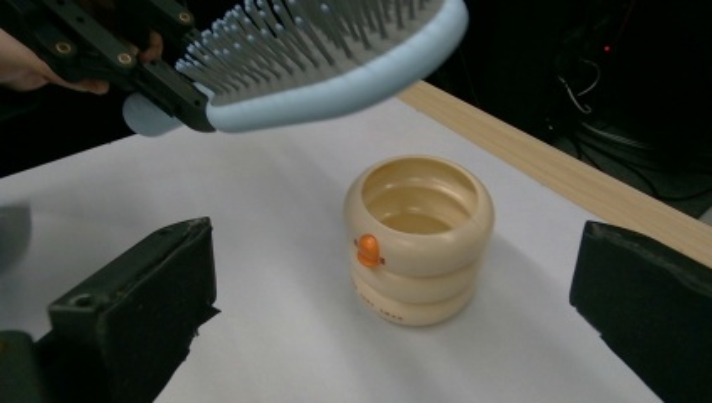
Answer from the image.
Taking the point at (418, 177) as the reference, how far behind it is the point at (553, 130) in depth?
[A] 121 centimeters
[B] 82 centimeters
=> [A]
What distance is the point at (177, 376) from the camera at?
[A] 12 centimeters
[B] 26 centimeters
=> [B]
I'm trying to tell which is farther from the camera, the point at (541, 133) or the cup at (417, 240).
[A] the point at (541, 133)
[B] the cup at (417, 240)
=> [A]
Need depth of the point at (449, 197) from the camera.
[A] 6 centimeters
[B] 13 centimeters
[C] 27 centimeters
=> [C]
What's the camera's distance to the point at (388, 304)?
[A] 17 centimeters
[B] 40 centimeters
[C] 26 centimeters
=> [C]
How distant is the cup at (417, 240) from the point at (388, 304)?
[A] 3 centimeters
[B] 2 centimeters
[C] 1 centimeter
[D] 7 centimeters
=> [D]
how far between the point at (553, 130) and the point at (418, 177)
[A] 145 centimeters
[B] 71 centimeters
=> [A]
Estimate the real-world distance between the point at (177, 376) and the point at (403, 204).
[A] 12 centimeters
[B] 21 centimeters
=> [B]
